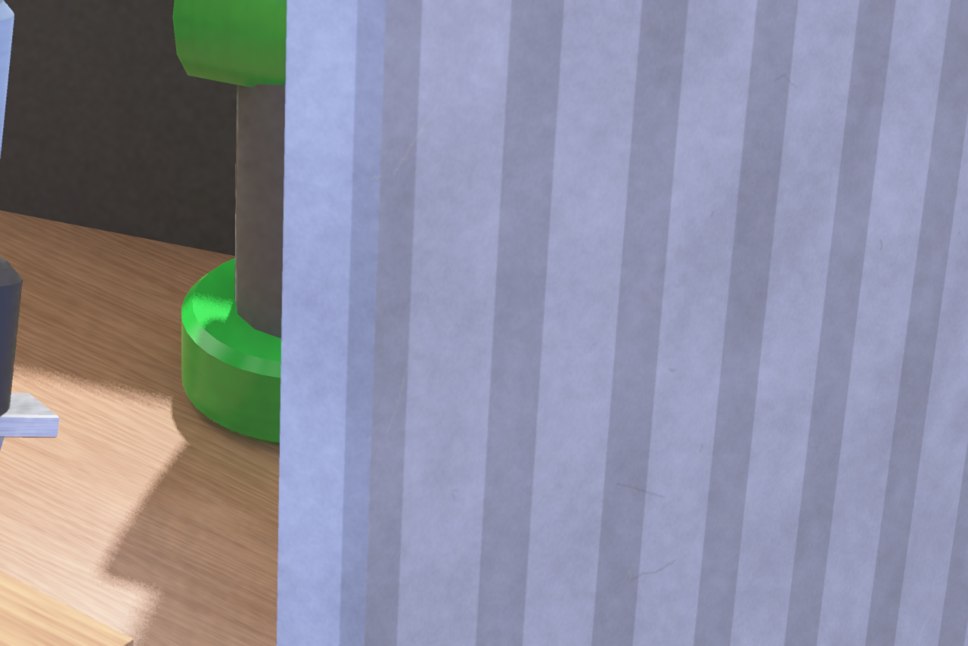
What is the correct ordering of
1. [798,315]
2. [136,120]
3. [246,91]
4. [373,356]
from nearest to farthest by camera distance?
[373,356] < [798,315] < [246,91] < [136,120]

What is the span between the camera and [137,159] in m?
1.255

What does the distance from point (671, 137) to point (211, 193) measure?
0.666 m

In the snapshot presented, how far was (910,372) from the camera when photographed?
0.736 meters

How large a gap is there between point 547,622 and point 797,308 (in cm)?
9.3

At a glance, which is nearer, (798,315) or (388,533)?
(388,533)

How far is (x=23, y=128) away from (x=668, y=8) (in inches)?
28.06

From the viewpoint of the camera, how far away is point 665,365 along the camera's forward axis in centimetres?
63.2

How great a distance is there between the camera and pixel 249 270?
1141 mm

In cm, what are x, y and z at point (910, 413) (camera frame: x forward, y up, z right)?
(74.5, -2.1, 9.8)

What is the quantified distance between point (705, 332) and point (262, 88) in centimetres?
47.9

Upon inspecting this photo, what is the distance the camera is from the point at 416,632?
58.6cm

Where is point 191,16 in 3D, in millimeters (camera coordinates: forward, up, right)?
(1082, 103, -98)

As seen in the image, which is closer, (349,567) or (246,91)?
(349,567)

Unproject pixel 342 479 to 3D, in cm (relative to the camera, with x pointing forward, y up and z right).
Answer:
(55.8, -2.7, -2.5)

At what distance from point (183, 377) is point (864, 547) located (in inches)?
18.33

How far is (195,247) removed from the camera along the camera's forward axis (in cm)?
126.7

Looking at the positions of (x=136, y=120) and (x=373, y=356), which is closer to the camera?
(x=373, y=356)

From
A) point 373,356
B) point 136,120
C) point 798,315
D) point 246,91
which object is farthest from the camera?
point 136,120

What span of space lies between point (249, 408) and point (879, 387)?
0.450 m

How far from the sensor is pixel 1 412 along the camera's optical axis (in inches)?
31.58

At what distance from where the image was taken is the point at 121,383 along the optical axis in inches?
46.44

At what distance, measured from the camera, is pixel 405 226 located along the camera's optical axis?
0.535m
